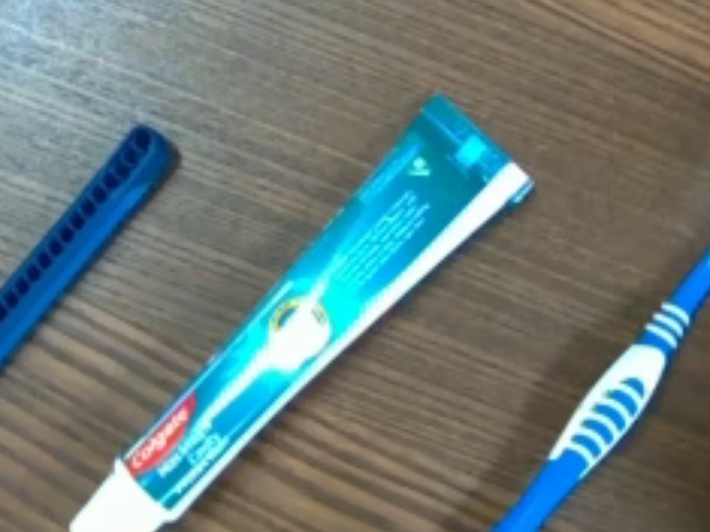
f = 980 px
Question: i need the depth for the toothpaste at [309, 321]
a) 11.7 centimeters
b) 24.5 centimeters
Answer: b) 24.5 centimeters

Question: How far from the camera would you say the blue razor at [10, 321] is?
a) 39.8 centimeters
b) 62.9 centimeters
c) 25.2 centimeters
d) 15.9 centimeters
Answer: c) 25.2 centimeters

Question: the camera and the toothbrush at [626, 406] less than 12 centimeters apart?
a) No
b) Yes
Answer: a) No

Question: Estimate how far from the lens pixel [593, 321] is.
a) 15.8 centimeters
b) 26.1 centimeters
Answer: b) 26.1 centimeters

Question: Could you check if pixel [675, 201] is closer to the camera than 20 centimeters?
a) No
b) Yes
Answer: a) No

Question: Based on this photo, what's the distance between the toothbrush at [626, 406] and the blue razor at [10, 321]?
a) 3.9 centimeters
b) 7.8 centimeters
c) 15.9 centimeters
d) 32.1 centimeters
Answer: c) 15.9 centimeters

